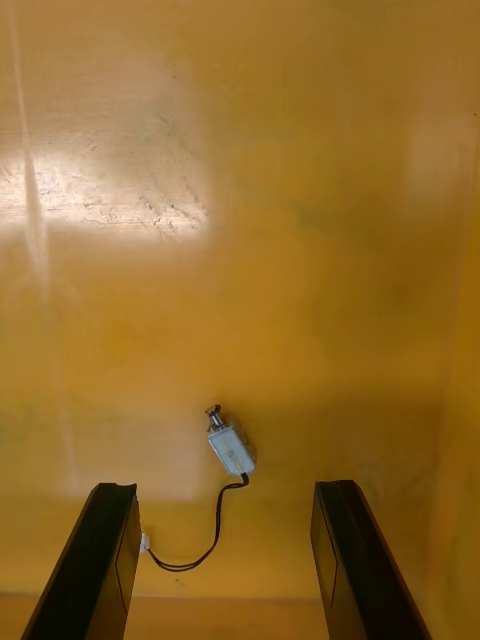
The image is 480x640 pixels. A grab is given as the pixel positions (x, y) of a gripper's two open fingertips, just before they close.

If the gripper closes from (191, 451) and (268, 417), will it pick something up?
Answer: Yes

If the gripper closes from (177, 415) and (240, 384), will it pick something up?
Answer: No

